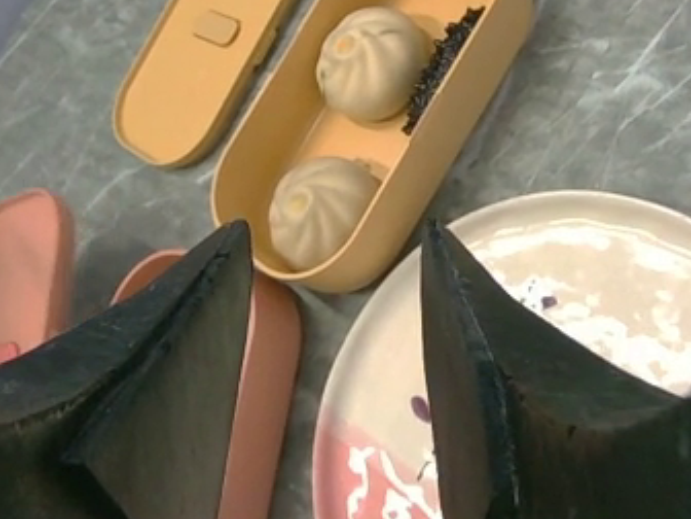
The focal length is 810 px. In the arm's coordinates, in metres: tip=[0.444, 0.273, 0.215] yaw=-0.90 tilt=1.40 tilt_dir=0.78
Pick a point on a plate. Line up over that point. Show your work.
Plate: at (626, 274)
Where the gripper would land: (655, 408)
Offset right in the image ≈ -0.001 m
Offset up in the image ≈ 0.049 m
Image right, in the arm's axes = (cos(yaw), sin(yaw)) = (cos(-0.90), sin(-0.90)) = (0.622, -0.783)
Image up, in the arm's axes = (-sin(yaw), cos(yaw)) = (0.783, 0.622)
Move = offset right × image right + offset up × image up = -0.001 × (0.622, -0.783) + 0.049 × (0.783, 0.622) = (0.038, 0.031) m
Goal = tip + move = (0.444, 0.273) + (0.038, 0.031) = (0.482, 0.304) m
Distance to move = √(0.038² + 0.031²) = 0.049 m
Lined up before moving (within 0.02 m)? 0.049 ≥ 0.02, so no
